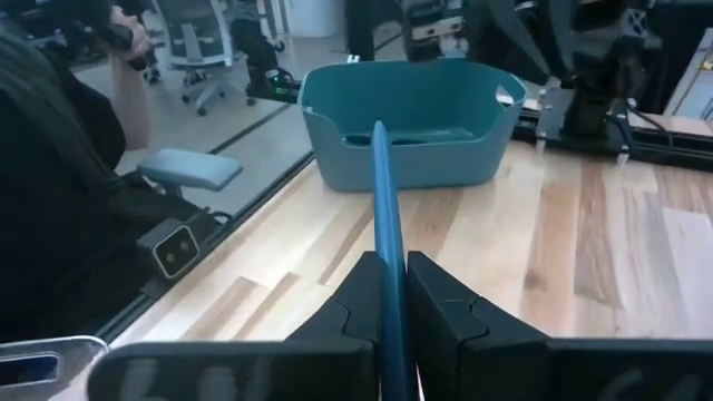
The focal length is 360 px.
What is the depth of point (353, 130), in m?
0.589
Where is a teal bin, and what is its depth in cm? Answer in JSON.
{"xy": [411, 123], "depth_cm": 58.6}
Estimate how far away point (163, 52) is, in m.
3.201
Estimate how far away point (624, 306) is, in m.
0.327
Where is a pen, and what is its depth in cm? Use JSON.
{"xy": [381, 188], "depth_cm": 13.0}
